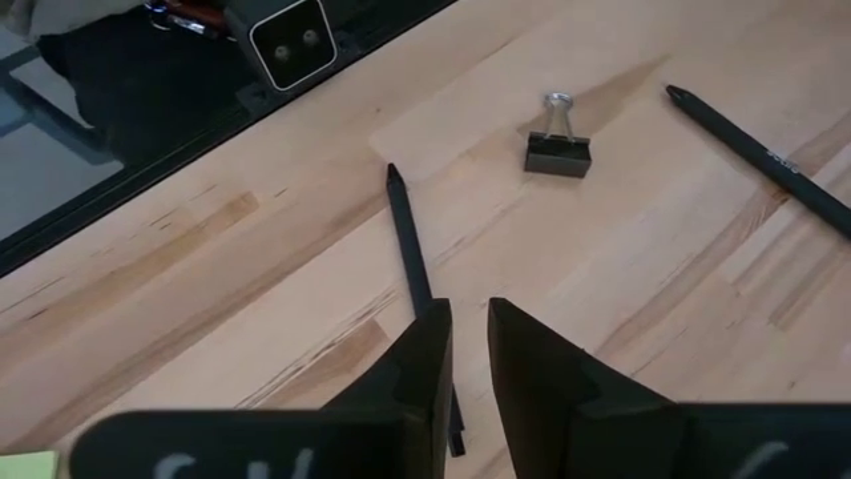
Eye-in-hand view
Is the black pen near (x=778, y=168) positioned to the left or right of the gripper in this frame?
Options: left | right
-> right
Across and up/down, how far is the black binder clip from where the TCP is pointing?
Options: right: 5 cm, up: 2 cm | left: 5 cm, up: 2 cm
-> right: 5 cm, up: 2 cm
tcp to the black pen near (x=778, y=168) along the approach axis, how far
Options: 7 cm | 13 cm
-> 13 cm
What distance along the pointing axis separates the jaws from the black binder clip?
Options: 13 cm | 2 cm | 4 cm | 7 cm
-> 13 cm
